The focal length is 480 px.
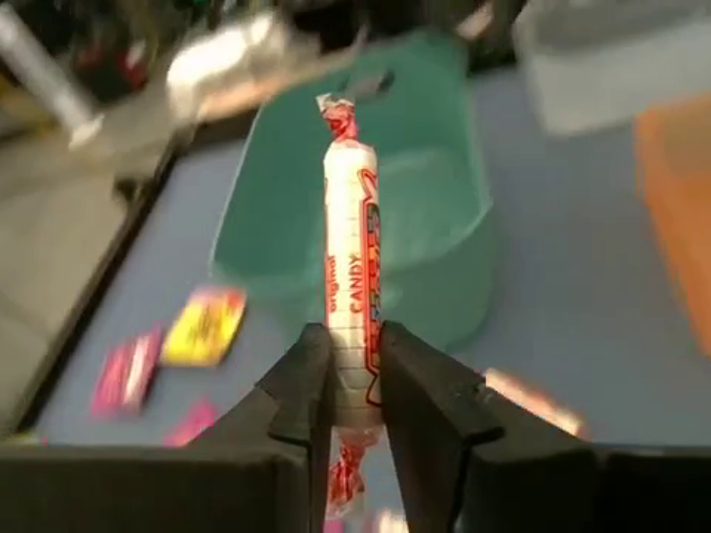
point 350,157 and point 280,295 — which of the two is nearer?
point 350,157

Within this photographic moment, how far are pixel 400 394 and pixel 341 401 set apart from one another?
1.6 cm

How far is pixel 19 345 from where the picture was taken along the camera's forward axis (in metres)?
2.161

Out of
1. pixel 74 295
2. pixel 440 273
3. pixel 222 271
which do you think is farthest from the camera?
pixel 74 295

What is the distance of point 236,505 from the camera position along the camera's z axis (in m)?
0.035

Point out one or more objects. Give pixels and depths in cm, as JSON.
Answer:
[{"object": "pink-white stick", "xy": [350, 282], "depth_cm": 10.4}]

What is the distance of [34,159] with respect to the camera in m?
3.969

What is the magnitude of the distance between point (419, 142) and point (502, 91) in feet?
0.425

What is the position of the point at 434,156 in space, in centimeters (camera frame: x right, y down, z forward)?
(8.0, -11.4, 50.5)

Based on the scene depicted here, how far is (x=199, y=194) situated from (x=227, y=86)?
4.216ft

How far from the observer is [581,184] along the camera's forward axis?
0.423m

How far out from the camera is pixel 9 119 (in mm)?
4571

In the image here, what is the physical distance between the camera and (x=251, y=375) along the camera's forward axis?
1.313ft

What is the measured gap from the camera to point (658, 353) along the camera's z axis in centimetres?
30.8

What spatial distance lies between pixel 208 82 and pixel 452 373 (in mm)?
1916

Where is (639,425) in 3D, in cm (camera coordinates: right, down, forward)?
(15.9, 9.0, 28.3)

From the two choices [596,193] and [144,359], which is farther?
[144,359]

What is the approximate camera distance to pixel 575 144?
0.459 m
